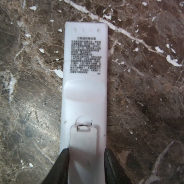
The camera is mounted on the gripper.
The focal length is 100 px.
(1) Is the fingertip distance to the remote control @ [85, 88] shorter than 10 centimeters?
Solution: Yes.
